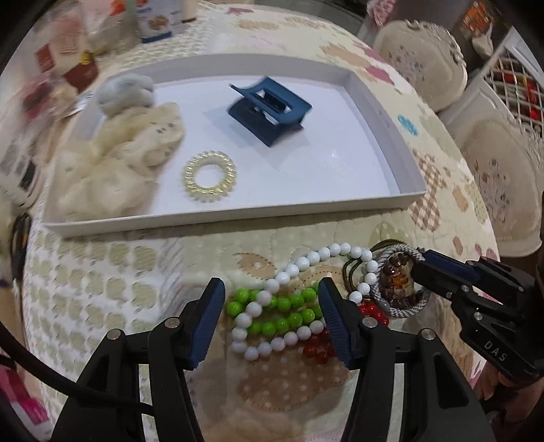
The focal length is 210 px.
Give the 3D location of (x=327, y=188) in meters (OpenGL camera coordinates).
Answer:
(0.047, 0.034, -0.171)

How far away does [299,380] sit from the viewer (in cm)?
11.8

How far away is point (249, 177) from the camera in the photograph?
6.34 inches

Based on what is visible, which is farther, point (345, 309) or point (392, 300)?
point (392, 300)

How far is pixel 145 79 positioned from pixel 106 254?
172 millimetres

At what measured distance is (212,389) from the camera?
0.351 ft

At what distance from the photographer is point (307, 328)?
0.410 ft

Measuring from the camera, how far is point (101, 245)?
124mm

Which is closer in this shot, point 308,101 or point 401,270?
point 401,270

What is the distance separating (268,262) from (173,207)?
0.08m

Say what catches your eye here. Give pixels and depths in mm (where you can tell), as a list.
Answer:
- cream scrunchie [119, 163]: 113 mm
- white tray [381, 114]: 195 mm
- clear spiral hair tie [210, 175]
- grey woven bracelet [404, 307]
- grey scrunchie [124, 93]: 113 mm

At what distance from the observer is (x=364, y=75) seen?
0.935 ft

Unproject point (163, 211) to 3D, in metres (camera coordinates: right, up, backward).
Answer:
(-0.080, 0.013, -0.139)

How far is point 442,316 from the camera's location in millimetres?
150

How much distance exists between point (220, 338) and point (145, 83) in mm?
237

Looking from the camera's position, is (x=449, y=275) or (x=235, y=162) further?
(x=235, y=162)

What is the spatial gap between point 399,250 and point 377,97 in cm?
26.8

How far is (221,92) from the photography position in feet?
0.64
